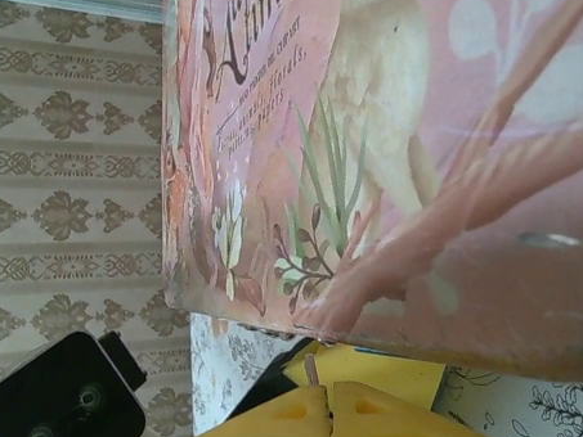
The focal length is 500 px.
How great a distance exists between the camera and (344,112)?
7.6 cm

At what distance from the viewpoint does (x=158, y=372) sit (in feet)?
2.397

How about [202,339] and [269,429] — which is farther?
[202,339]

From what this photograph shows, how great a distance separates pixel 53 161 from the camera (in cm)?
71.0

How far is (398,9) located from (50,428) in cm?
14.6

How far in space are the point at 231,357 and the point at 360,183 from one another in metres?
0.430

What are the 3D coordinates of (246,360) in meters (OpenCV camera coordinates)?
(-0.038, 0.120, 0.429)

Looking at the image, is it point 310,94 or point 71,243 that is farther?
point 71,243

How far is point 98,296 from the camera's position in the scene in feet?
2.341

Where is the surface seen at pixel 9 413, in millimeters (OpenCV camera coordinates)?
(-76, 53, 140)

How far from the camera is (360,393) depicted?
84 millimetres

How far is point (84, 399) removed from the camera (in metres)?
0.157

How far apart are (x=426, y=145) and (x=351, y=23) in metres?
0.028

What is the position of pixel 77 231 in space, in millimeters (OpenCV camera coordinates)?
(-295, 19, 712)

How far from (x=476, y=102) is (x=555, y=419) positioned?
0.415ft

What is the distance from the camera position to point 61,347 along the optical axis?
15.8cm

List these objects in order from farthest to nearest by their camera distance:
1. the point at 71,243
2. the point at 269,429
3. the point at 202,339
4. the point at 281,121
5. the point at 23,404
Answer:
the point at 71,243
the point at 202,339
the point at 23,404
the point at 281,121
the point at 269,429

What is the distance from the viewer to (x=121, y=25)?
0.758 m

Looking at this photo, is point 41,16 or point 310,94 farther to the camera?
point 41,16

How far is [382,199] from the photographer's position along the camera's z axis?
67 mm

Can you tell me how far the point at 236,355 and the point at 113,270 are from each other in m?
0.339

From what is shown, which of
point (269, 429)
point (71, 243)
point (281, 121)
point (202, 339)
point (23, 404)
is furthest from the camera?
point (71, 243)

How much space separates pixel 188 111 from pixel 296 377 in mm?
107
